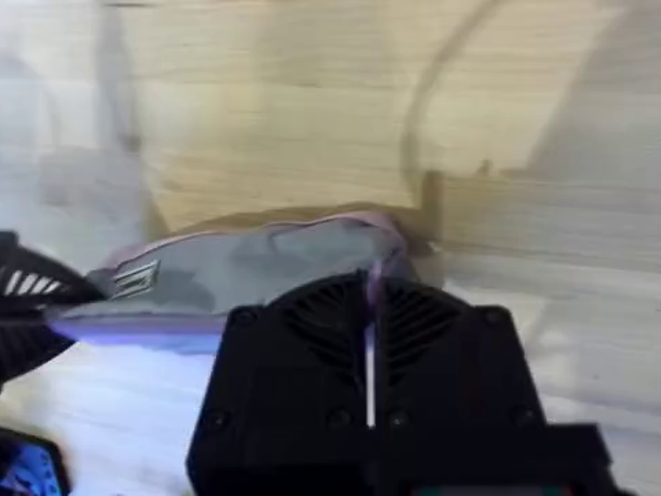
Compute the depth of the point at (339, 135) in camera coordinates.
295 millimetres
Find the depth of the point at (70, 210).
390 millimetres
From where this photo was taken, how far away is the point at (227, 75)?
308 millimetres
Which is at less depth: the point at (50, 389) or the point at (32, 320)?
the point at (32, 320)
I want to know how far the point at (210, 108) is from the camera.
319 millimetres
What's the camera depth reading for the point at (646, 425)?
289 millimetres
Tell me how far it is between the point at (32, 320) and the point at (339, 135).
203 millimetres
